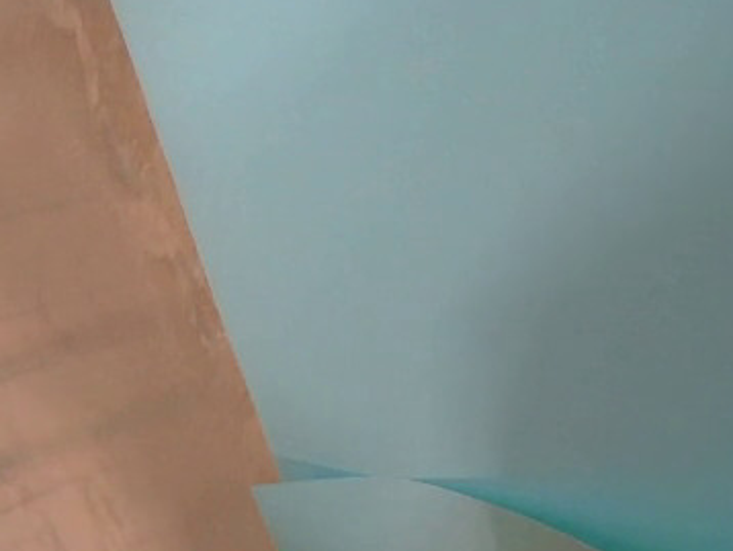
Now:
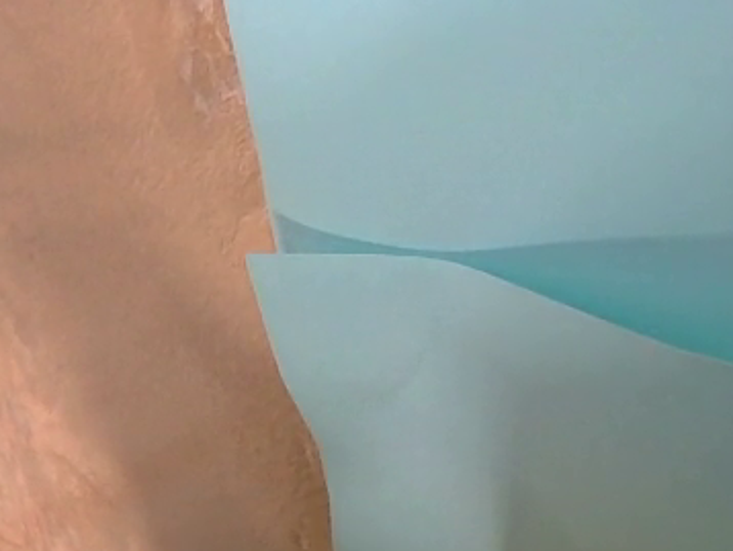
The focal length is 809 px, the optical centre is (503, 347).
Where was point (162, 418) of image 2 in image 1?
out of view
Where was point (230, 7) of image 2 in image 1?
[213, 276]
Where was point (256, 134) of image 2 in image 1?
[243, 364]
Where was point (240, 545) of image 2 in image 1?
out of view
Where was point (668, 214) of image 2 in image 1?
[490, 423]
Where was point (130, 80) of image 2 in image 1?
[159, 324]
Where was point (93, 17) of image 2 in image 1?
[131, 279]
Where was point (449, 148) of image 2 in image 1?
[358, 376]
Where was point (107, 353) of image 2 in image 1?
[171, 530]
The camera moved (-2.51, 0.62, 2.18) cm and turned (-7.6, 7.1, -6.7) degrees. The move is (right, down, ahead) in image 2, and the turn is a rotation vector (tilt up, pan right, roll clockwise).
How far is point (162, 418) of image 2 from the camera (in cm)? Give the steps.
In image 1: out of view, so can't triangulate
Estimated depth ~ 14.4 cm
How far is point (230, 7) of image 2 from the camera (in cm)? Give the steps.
In image 1: (213, 276)
Lens distortion: small
With the camera's turn undone = (213, 276) rotated by (7.6, -7.1, 6.7) degrees = (103, 116)
Shift in x = 103 - 230 = -127 px
Pixels from centre = 103 - 503 = -400 px
Depth = (focal length * move right - pixels from centre * move ahead) / shift = (809 * (-2.51) - (-400) * 2.18) / (-127) = (-2030.59 - (-872)) / (-127) = -1158.59 / (-127) = 9.1 cm
